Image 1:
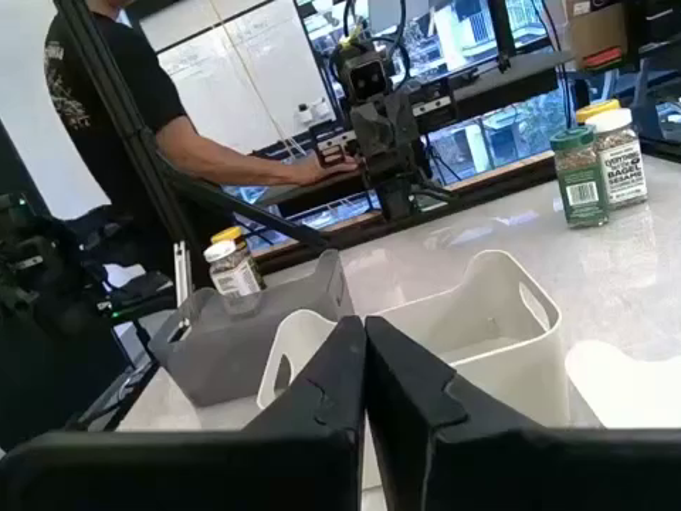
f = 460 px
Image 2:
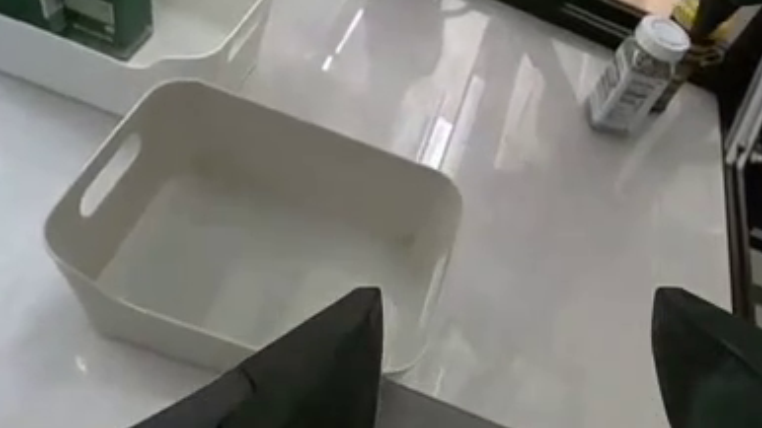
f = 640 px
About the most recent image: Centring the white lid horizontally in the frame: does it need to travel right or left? left
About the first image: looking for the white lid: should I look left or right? right
